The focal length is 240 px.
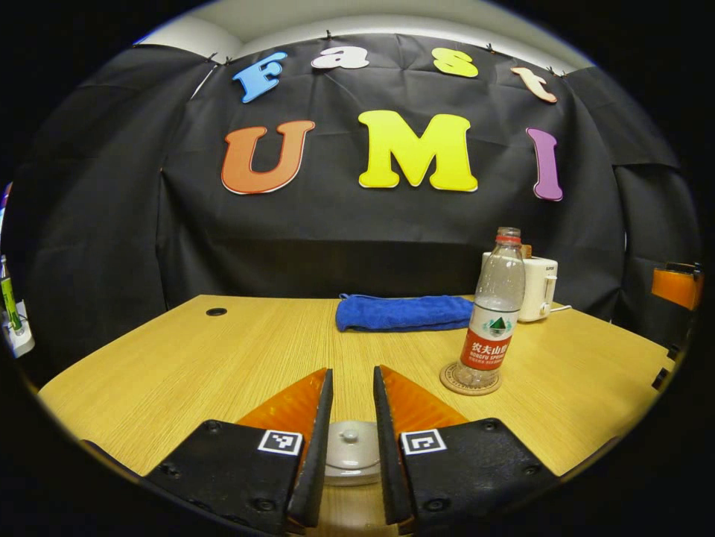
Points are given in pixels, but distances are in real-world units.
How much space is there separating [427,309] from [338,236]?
0.997 ft

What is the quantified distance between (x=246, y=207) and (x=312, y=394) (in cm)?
64.0

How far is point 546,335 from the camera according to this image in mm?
358

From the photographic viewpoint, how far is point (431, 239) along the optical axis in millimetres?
610

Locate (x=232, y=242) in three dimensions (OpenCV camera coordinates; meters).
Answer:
(-0.360, -0.088, 0.618)

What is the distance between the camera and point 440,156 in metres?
0.574

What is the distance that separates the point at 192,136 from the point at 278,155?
393 millimetres

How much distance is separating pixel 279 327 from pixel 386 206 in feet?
1.390

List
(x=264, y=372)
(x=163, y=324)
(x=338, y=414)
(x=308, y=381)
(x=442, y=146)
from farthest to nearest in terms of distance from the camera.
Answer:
(x=442, y=146) → (x=163, y=324) → (x=264, y=372) → (x=338, y=414) → (x=308, y=381)

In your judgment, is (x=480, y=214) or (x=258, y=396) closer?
(x=258, y=396)

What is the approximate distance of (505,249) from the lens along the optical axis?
220 millimetres

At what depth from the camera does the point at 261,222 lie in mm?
609

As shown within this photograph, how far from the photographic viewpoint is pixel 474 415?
0.189 m

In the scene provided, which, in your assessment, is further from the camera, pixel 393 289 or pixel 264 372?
pixel 393 289

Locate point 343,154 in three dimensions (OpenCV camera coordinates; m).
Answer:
(-0.038, -0.363, 0.599)

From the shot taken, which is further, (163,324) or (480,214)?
(480,214)

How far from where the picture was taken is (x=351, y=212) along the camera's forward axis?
608 millimetres

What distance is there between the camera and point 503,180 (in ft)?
1.874

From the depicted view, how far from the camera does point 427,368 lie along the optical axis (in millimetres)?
306

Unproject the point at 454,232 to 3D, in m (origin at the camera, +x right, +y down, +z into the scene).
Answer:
(0.265, -0.113, 0.605)

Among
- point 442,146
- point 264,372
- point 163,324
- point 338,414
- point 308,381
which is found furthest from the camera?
point 442,146

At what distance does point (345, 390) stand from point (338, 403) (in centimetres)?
2.8

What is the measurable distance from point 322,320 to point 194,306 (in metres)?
0.346
